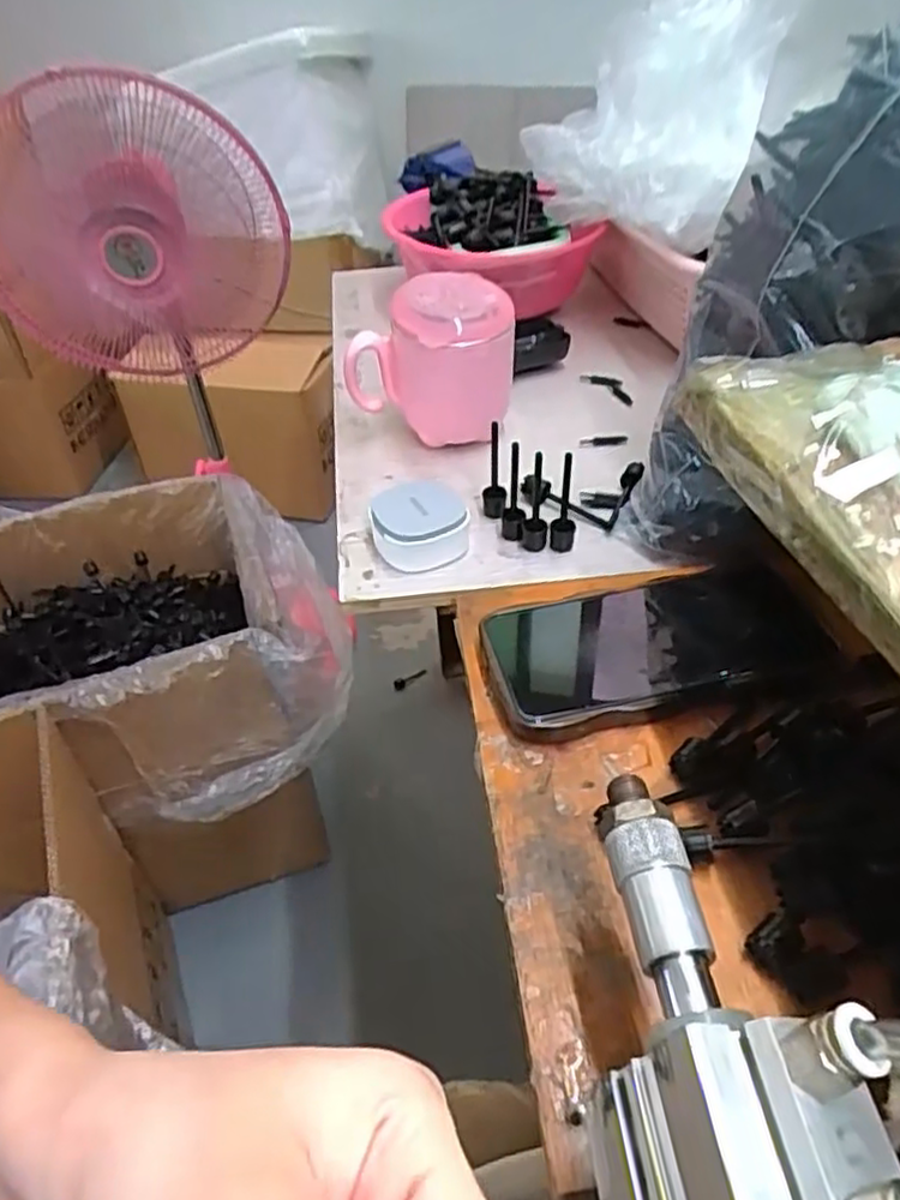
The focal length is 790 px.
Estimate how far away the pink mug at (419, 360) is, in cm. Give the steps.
Endpoints: (430, 272), (430, 448)
Physical size ≈ 11.9 cm
Size in pixels = 448 − 272 = 176 px
Distance = focal length × physical size / size in pixels = 790 × 11.9 / 176 = 53.4 cm
